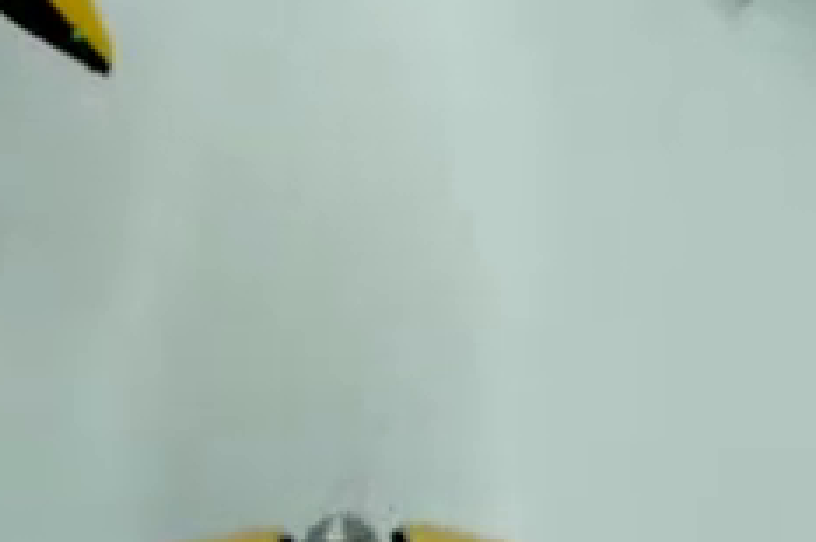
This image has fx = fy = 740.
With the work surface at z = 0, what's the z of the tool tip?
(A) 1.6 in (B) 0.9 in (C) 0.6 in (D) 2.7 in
(D)
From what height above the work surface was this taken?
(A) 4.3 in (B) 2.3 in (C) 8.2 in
(C)
